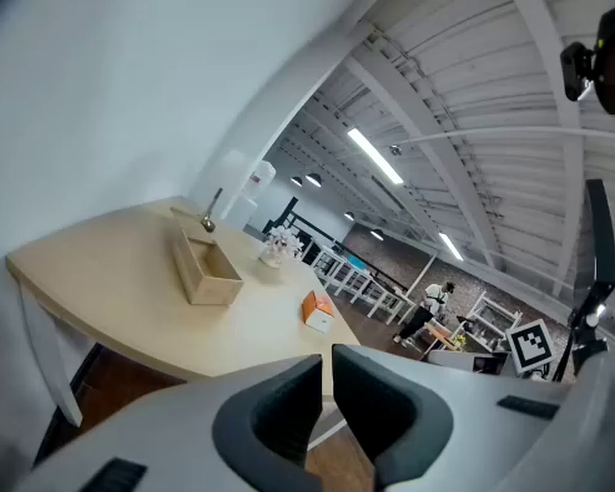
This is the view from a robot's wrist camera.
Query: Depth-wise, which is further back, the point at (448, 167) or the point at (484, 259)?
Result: I'd go with the point at (484, 259).
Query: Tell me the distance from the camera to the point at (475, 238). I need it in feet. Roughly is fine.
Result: Roughly 11 ft from the viewpoint.
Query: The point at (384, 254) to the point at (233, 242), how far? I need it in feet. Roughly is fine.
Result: 15 ft or so.
